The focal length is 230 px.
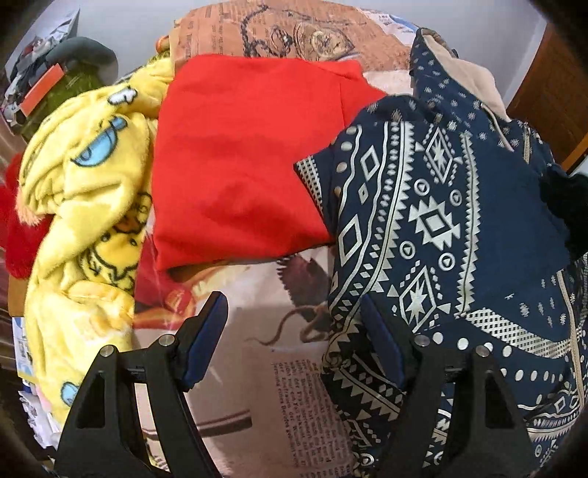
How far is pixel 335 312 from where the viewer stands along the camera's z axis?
0.122 m

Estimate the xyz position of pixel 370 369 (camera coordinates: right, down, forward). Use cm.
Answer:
(4.0, 7.0, 10.1)

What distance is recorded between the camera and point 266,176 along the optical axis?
6.56 inches

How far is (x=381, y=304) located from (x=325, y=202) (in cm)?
8.8

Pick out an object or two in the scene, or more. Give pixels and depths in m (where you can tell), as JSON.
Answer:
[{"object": "yellow cartoon fleece", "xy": [85, 206]}, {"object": "printed bed cover", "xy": [265, 368], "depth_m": 0.119}, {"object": "folded red garment", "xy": [250, 158], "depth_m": 0.169}]

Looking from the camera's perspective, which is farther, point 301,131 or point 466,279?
point 301,131

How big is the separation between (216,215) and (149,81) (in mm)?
266

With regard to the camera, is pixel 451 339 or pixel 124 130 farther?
pixel 124 130

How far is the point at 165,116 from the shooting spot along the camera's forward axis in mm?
168

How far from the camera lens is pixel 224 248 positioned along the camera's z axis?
0.159 metres

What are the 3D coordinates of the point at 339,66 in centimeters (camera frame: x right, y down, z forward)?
(5.1, -20.0, 20.5)

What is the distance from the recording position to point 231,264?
0.555 ft

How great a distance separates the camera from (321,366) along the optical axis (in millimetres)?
117

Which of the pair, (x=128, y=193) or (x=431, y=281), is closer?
(x=431, y=281)

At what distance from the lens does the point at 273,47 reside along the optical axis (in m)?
0.257

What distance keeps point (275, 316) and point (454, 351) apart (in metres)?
0.105

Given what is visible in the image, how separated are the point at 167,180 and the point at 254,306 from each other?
119 mm

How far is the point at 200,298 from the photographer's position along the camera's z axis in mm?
156
